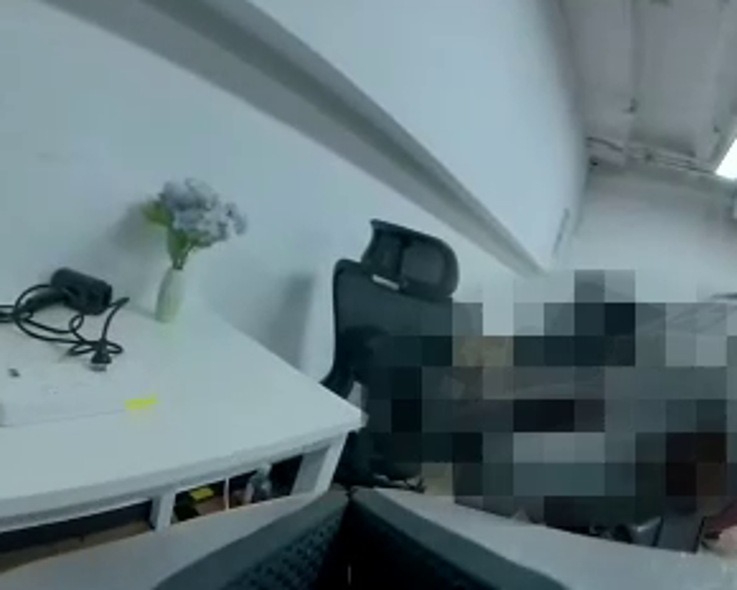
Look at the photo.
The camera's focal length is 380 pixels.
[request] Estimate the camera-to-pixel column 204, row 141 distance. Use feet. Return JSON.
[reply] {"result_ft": 3.0}
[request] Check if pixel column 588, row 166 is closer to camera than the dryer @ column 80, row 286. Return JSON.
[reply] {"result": false}
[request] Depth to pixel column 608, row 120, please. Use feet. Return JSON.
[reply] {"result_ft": 11.5}
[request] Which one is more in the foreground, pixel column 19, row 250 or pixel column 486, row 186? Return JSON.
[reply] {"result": "pixel column 19, row 250"}
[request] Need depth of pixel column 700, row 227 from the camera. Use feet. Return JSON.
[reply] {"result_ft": 12.6}
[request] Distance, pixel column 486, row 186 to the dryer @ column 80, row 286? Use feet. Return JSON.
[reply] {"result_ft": 6.4}
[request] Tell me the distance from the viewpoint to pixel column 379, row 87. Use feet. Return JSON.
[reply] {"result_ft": 3.8}
